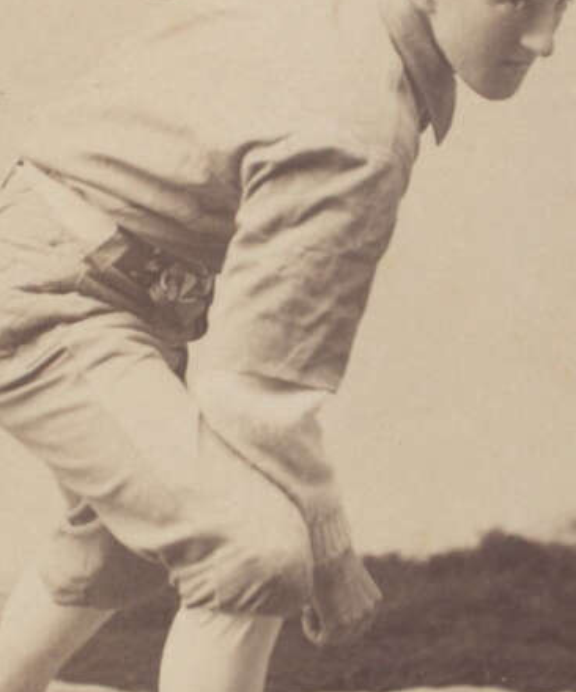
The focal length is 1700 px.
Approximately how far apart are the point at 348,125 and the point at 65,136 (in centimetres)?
32

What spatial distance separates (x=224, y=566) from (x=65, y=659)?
1.11 ft

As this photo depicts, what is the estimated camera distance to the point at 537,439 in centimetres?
194

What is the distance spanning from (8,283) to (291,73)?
1.24ft

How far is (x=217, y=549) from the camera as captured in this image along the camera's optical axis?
5.56 ft

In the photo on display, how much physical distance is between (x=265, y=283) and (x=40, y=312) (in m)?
0.26

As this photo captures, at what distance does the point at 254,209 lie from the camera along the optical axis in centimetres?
170

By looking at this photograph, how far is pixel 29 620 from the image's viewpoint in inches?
75.8

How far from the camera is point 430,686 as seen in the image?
203 centimetres

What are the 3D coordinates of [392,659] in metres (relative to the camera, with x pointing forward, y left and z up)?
(2.03, -0.12, -0.37)

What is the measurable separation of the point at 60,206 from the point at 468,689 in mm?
752

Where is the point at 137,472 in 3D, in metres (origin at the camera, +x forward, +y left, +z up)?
(1.72, 0.15, -0.13)

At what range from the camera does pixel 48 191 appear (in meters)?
1.83

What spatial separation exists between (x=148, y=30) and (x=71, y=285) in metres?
0.30

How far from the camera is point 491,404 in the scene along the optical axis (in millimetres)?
1948

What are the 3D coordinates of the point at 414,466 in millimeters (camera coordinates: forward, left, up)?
(1943, -143, -136)

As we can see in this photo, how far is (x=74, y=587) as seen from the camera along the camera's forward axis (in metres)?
1.89

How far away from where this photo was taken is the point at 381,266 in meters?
1.92
